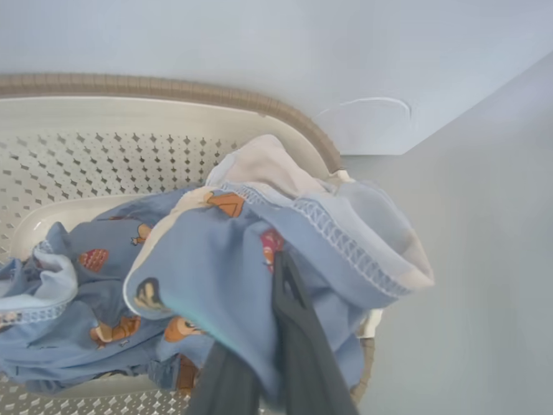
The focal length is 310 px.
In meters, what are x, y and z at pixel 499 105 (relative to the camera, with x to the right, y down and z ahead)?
(0.360, -0.165, 0.485)

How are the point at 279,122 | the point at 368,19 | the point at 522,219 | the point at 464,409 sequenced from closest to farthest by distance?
1. the point at 368,19
2. the point at 279,122
3. the point at 464,409
4. the point at 522,219

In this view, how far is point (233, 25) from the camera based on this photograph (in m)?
0.147

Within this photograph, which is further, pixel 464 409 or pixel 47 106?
pixel 464 409

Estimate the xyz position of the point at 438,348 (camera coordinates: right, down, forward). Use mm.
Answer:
(178, 156, 334)

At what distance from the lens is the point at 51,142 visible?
197 millimetres

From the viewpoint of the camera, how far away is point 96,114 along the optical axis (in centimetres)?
18.6

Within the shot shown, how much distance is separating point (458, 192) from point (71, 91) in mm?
432

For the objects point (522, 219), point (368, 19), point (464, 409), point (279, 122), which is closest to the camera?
point (368, 19)

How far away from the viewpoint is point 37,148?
0.197 m

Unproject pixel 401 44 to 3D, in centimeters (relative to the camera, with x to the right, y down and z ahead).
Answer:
(7.3, -9.6, 17.8)

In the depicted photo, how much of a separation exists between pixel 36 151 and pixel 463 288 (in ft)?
1.438

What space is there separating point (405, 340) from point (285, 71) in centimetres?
29.7

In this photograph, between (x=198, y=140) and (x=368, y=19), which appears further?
(x=198, y=140)

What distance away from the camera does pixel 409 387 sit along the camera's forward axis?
0.313m

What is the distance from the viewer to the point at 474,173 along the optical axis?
42.6 centimetres

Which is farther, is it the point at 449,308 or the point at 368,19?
the point at 449,308

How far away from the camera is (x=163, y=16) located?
13.5 cm

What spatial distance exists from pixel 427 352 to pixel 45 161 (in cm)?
39.3

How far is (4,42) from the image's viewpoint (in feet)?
0.429

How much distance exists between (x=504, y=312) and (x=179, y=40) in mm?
450

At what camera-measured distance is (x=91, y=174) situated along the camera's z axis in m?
0.237

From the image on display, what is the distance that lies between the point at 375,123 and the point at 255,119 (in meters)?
0.131
